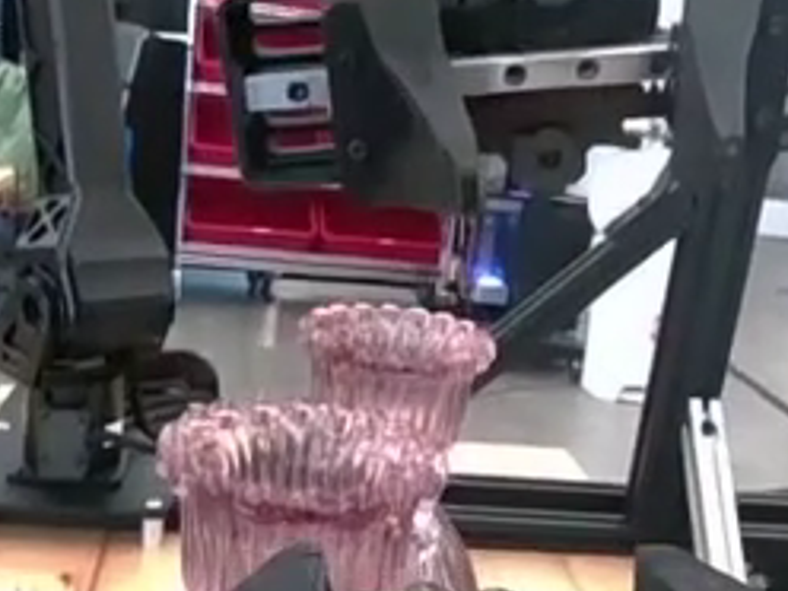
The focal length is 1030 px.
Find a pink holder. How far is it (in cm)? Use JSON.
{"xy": [290, 471], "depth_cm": 13.4}
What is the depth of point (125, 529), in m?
0.58
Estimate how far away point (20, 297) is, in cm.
55.5
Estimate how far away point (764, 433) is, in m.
3.47
